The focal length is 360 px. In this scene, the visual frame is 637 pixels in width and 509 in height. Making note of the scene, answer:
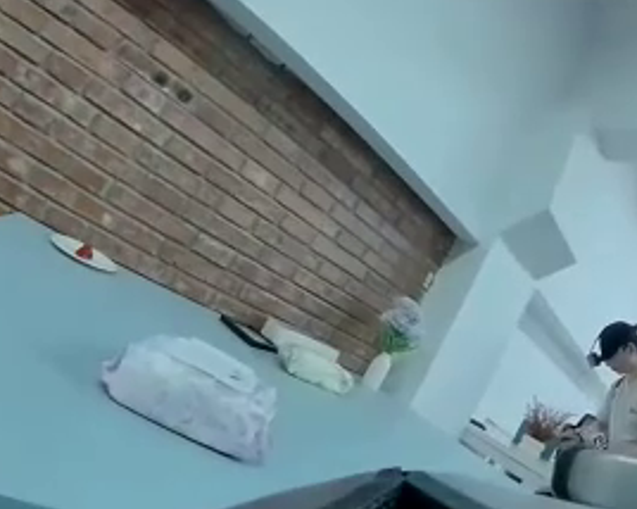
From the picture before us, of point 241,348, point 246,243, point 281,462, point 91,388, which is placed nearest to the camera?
point 91,388

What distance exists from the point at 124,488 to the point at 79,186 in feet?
2.680

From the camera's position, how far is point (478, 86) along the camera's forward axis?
1193 mm

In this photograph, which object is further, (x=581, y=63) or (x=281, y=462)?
(x=581, y=63)

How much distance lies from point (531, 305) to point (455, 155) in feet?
3.605

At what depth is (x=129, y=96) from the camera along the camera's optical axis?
0.852 m

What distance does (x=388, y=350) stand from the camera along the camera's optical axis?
1122mm

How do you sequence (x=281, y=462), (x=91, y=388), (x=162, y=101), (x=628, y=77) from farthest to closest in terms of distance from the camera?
(x=628, y=77)
(x=162, y=101)
(x=281, y=462)
(x=91, y=388)

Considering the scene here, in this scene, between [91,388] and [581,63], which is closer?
[91,388]

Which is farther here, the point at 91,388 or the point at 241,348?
the point at 241,348

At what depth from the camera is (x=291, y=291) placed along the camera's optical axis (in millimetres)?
1133

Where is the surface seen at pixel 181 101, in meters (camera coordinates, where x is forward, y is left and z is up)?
(0.910, 0.359, 0.394)

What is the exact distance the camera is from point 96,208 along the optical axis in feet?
2.814

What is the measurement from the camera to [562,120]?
50.94 inches

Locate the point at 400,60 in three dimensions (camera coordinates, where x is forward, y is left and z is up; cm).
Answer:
(102.7, -22.9, 60.2)

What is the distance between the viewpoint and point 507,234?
1270mm

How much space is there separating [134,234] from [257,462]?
0.737 metres

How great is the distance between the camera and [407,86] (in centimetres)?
105.2

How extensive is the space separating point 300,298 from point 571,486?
1.067 m

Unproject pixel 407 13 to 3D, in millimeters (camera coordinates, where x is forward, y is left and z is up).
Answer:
(1011, -246, 769)

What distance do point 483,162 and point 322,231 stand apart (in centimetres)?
67.8

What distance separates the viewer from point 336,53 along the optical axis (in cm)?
93.6

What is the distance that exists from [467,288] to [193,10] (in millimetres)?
1242
